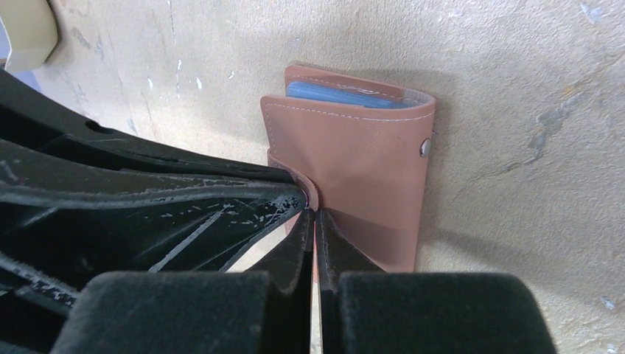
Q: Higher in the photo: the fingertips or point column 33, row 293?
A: the fingertips
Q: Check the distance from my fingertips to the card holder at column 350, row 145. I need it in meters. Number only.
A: 0.044
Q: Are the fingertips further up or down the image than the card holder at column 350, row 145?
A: down
